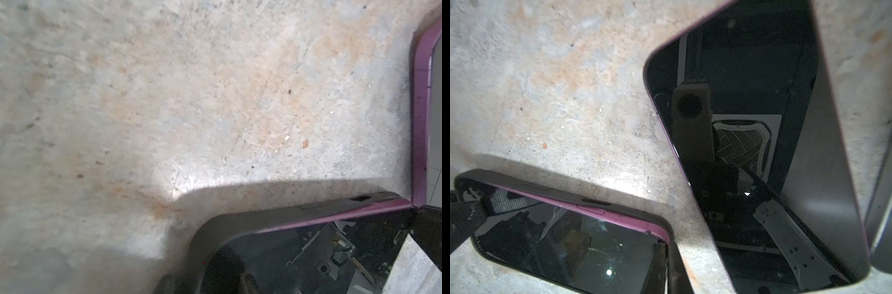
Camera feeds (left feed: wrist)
How far do I need to slide sideways to line up with the black phone case at (312,213)? Reply in plain English. For the fingers to line up with the black phone case at (312,213), the hand should shift 0.047 m right.
how far forward must the claw go to be level with the black phone case at (312,213)
Reply in plain English. The remaining forward travel before the fingers are even with the black phone case at (312,213) is 0.026 m.
